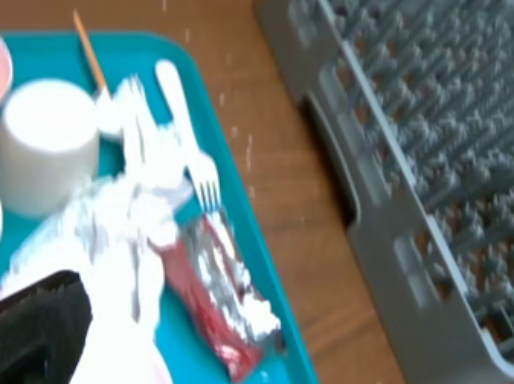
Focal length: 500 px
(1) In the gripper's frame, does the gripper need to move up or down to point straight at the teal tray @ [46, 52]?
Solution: down
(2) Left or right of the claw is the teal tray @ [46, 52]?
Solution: left
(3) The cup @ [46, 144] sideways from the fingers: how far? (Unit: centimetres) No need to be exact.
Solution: left by 18 centimetres
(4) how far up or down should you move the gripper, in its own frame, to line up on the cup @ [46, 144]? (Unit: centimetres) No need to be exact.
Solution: down by 8 centimetres
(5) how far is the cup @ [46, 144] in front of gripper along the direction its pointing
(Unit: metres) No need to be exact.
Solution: 0.20 metres
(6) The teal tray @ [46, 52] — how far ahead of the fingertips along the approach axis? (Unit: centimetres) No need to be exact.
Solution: 35 centimetres
